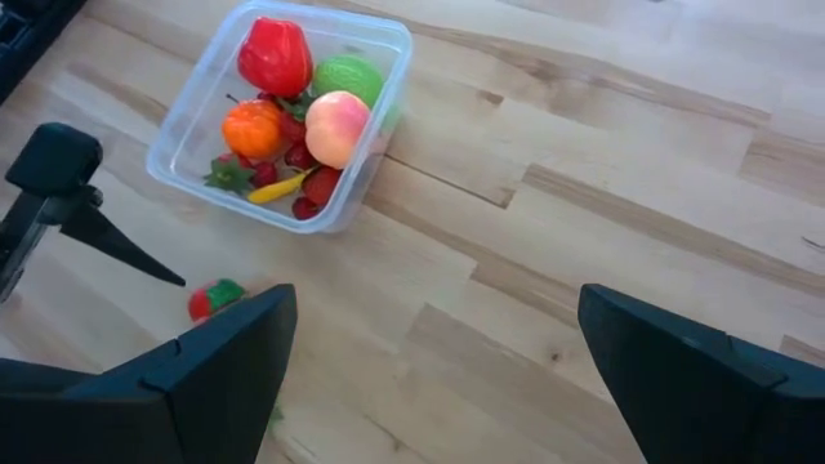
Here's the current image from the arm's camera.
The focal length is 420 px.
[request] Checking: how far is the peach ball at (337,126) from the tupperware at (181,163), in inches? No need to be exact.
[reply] 6 inches
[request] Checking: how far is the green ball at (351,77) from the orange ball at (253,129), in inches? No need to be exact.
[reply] 3 inches
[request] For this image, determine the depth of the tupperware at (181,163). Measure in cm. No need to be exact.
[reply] 33 centimetres
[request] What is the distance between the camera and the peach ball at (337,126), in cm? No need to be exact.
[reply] 29 centimetres
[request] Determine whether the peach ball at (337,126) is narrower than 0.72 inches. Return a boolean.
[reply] False
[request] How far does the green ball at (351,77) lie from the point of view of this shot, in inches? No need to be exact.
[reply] 13 inches
